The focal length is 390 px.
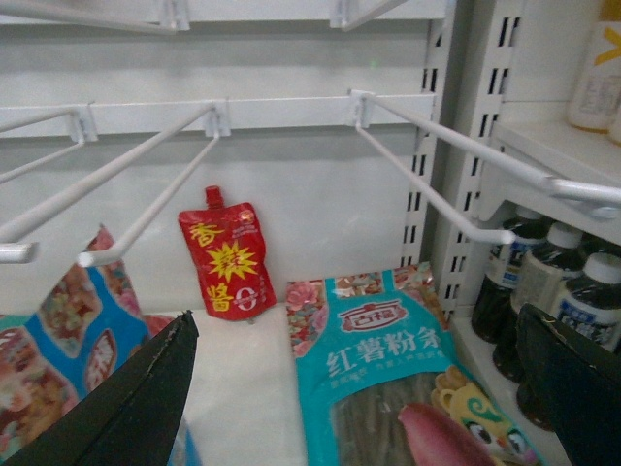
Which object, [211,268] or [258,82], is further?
[211,268]

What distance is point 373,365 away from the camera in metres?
0.39

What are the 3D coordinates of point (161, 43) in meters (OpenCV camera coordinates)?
(-0.150, -0.191, 0.368)

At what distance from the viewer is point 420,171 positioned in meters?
0.49

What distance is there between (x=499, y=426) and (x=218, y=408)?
269 millimetres

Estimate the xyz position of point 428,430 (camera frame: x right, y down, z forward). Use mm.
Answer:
(90, 157, 324)

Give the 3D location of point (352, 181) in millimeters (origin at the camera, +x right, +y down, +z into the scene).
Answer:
(40, -75, 473)

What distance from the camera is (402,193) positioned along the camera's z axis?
0.49 meters

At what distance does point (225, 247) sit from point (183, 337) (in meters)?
0.40

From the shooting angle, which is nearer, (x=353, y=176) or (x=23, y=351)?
(x=23, y=351)

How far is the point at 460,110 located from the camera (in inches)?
18.35

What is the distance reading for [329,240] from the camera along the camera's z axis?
1.672ft

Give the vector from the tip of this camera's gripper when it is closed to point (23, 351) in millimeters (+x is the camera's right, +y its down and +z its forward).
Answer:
(-144, 27, 78)

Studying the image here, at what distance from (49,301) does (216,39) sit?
0.942ft

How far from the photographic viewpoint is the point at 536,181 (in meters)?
0.13

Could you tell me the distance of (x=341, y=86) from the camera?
0.41 metres

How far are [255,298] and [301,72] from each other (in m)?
0.28

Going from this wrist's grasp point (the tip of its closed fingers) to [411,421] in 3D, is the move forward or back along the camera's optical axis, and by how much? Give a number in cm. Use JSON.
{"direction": "forward", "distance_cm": 23.2}

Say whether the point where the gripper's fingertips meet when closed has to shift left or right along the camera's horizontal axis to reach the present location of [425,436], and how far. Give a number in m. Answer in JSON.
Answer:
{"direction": "right", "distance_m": 0.078}

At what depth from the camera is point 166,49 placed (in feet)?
1.22

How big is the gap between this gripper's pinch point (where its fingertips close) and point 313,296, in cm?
42.6

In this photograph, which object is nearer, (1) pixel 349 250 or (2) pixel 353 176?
(2) pixel 353 176

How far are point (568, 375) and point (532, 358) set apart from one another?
0.038 ft

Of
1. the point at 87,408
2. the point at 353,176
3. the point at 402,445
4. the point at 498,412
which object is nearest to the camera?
the point at 87,408

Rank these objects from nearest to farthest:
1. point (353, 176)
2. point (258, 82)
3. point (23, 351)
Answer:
point (23, 351) → point (258, 82) → point (353, 176)

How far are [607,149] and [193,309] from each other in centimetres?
50.2

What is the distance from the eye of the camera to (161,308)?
52.8 centimetres
